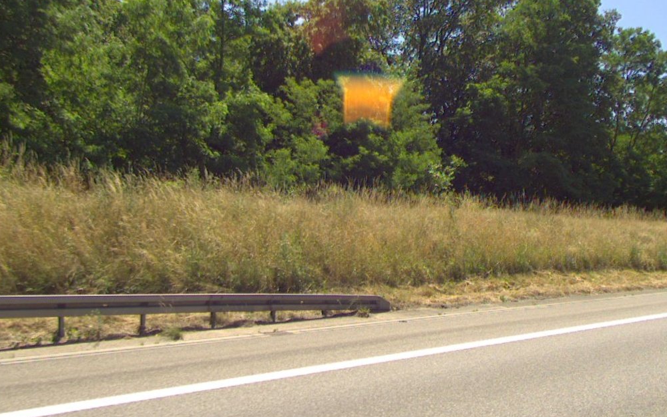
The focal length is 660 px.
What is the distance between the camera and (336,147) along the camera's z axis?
111 feet

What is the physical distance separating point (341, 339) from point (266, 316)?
2363mm

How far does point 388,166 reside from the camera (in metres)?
33.7

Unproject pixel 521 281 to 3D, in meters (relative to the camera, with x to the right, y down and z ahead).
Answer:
(5.53, 2.06, 19.65)

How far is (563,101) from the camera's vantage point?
45.2m

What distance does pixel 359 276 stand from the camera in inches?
638

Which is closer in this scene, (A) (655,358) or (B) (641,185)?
(A) (655,358)

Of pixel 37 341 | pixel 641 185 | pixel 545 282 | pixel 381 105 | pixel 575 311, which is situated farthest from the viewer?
pixel 641 185

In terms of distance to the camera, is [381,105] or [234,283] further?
[381,105]

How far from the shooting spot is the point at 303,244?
1601 cm

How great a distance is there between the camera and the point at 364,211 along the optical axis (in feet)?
62.8

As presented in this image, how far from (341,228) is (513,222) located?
7.99m

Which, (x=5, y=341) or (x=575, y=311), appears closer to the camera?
(x=5, y=341)

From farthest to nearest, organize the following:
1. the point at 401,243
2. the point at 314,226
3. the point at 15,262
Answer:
1. the point at 401,243
2. the point at 314,226
3. the point at 15,262

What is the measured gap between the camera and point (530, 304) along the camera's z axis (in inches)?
648

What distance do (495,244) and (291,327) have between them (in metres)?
10.8

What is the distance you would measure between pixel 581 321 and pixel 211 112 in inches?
555

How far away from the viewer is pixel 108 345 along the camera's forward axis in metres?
9.42

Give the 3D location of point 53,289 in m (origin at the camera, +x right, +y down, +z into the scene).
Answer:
(-4.87, 1.35, 11.32)

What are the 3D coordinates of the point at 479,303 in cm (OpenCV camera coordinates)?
(350, 220, 1594)

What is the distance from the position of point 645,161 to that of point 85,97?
4605 cm

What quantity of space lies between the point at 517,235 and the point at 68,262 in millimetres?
15257

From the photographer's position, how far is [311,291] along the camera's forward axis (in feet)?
42.4
